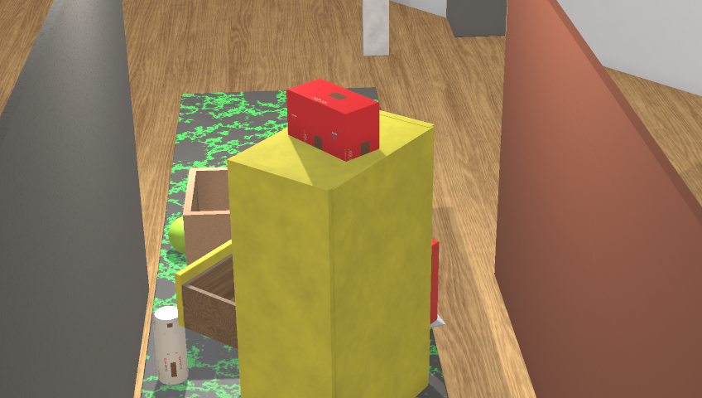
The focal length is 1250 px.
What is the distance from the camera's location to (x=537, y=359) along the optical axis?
3143 mm

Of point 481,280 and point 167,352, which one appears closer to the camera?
point 167,352

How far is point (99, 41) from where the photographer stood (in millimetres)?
2828

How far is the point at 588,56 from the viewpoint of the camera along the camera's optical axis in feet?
8.315

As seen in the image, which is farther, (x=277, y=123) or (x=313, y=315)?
(x=277, y=123)

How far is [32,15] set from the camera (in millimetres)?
5950

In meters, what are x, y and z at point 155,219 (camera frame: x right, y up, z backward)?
(-0.635, -0.066, -4.069)

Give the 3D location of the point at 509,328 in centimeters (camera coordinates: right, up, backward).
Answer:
(43.8, -35.8, -346.5)

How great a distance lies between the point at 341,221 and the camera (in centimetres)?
180.2

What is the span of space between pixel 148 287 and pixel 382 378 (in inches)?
68.84

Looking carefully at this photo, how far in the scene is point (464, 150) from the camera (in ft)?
14.848

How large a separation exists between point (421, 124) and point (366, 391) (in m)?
0.432

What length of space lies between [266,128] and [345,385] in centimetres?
134.9

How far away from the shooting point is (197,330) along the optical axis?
2.085m

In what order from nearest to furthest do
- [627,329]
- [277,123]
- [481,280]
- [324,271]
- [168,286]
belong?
[324,271]
[627,329]
[168,286]
[277,123]
[481,280]

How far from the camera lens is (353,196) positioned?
1813 mm

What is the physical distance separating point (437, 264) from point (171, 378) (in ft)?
1.717
